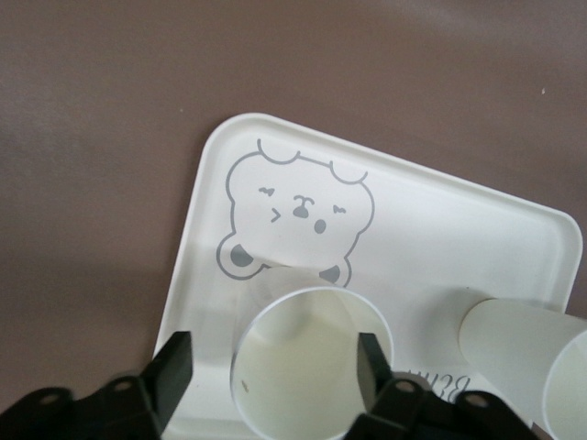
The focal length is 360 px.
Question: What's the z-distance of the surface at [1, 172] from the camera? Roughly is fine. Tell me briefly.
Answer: Roughly 19 centimetres.

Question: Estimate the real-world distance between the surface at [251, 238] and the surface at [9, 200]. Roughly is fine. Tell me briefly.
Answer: 14 centimetres or so.

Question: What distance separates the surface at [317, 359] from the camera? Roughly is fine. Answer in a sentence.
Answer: I'd say 20 centimetres.

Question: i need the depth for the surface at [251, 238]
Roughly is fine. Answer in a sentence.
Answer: That's 23 centimetres.

